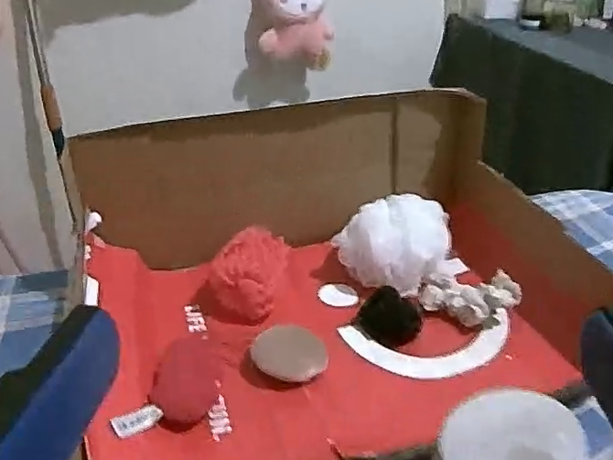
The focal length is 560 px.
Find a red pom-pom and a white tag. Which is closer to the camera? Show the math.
Red pom-pom: pixel (247, 271), depth ≈ 40.8 cm
White tag: pixel (130, 424), depth ≈ 29.6 cm
Compare the depths: 29.6 < 40.8
Closer to the camera: white tag
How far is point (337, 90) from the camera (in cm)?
144.7
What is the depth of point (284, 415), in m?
0.332
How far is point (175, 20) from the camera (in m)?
1.246
